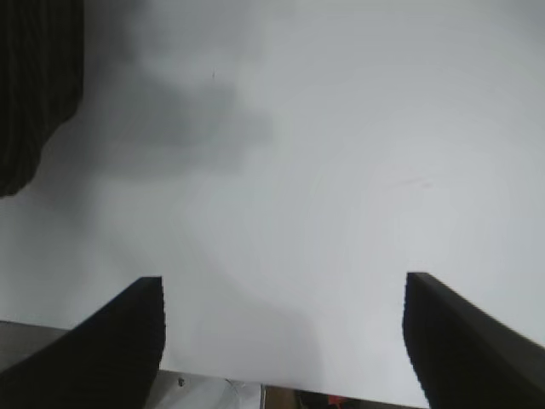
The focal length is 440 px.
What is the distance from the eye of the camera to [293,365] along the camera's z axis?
1.120ft

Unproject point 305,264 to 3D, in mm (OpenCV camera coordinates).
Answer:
(23, 54, 338)

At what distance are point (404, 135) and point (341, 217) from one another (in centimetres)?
7.8

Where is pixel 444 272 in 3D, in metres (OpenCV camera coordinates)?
(0.130, 0.059, 0.338)

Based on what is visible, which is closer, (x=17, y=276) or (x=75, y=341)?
(x=75, y=341)

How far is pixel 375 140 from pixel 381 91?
3.6 centimetres

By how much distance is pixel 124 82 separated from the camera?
0.33 metres

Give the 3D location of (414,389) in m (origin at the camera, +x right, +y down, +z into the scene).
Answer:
(0.108, 0.151, 0.342)

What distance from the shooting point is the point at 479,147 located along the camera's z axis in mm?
333

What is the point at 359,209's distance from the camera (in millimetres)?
335

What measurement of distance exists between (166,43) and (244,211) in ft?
0.46

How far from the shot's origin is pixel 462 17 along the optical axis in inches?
12.87

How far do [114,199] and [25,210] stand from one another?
67 millimetres

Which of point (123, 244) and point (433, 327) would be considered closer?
point (433, 327)

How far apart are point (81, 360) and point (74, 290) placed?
0.29 m

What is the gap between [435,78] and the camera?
0.33 metres

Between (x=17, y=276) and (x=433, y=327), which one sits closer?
(x=433, y=327)

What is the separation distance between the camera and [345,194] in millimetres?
334

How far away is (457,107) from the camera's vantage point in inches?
13.07

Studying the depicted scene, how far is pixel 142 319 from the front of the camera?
4.08 inches

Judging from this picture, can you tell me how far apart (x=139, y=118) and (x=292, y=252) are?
0.16 metres
